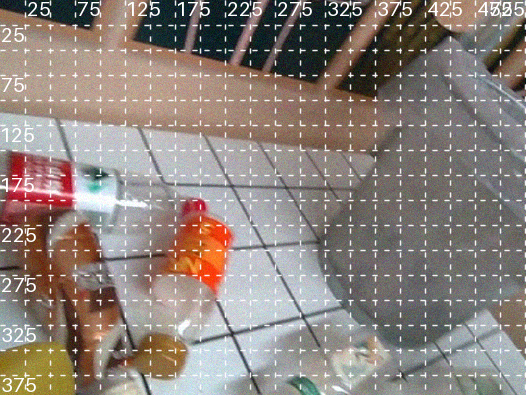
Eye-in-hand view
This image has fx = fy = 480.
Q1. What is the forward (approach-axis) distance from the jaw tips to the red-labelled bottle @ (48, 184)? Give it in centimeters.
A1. approximately 28.5 centimeters

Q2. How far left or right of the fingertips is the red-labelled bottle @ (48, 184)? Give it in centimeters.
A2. 21.0 centimeters left

